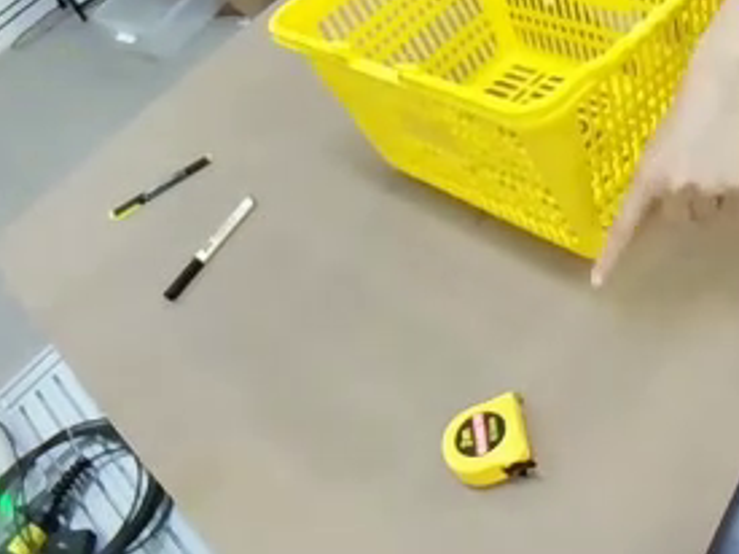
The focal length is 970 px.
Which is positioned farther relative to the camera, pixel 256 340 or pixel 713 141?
pixel 256 340

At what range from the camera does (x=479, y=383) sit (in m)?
0.720

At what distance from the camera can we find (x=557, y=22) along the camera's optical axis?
90.1 centimetres

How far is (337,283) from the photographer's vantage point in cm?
86.3

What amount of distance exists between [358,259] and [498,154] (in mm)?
215

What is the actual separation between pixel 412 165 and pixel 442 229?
71 mm

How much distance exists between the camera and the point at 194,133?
1.155 metres

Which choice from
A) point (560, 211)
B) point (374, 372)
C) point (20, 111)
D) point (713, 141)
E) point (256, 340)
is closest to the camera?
point (713, 141)

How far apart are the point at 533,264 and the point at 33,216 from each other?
0.698 m

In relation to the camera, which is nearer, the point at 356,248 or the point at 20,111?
the point at 356,248

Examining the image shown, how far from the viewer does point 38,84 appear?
3.799 m

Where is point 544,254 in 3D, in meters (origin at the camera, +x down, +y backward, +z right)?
(-0.019, -0.784, 0.141)

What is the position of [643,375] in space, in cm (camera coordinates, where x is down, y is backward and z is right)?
(6.9, -66.3, 19.1)

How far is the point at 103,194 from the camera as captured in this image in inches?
45.34

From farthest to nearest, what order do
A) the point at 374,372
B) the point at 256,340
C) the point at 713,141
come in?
the point at 256,340, the point at 374,372, the point at 713,141

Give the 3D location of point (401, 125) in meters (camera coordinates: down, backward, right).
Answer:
(-0.126, -0.803, 0.026)

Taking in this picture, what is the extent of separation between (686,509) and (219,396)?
16.39 inches

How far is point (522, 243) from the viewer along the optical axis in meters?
0.801

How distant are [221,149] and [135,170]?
126mm

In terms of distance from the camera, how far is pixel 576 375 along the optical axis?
68.8 cm

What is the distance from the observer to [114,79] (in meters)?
3.490

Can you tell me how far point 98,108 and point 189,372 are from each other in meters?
2.718
